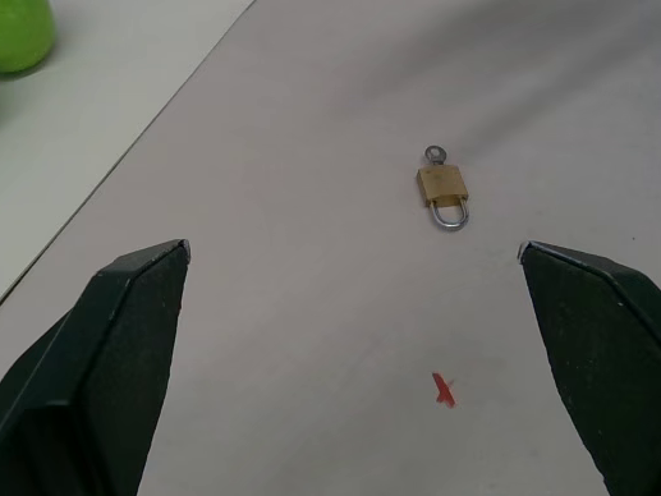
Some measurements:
[request] camera to pixel column 148, row 159 distance pls
[reply] Somewhere near 0.292 meters.
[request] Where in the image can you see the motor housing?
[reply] I don't see any motor housing in this image.
[request] Point to the padlock.
[reply] column 444, row 186
[request] dist pixel column 648, row 324 to pixel column 321, row 293?
[reply] My estimate is 0.177 meters.
